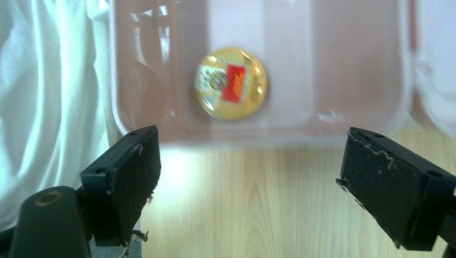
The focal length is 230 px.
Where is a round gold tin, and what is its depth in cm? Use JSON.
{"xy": [231, 83], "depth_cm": 24.0}
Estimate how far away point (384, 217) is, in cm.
7.4
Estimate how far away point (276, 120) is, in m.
0.25
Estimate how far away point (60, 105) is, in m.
0.22
